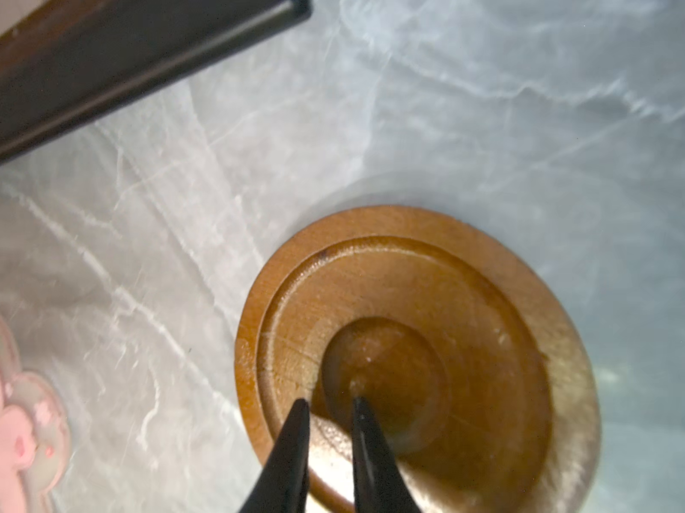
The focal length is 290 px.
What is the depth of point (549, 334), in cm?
7.5
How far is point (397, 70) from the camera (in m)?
0.096
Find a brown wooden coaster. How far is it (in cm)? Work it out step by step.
Position in the image: (417, 355)
Endpoints: (235, 358), (587, 359)
Apparent size = sqrt((587 - 235)^2 + (359 - 358)^2) = 352 px
Physical size ≈ 10.7 cm
Distance = focal length * physical size / apparent size = 290 * 10.7 / 352 = 8.8 cm
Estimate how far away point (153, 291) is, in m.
0.138
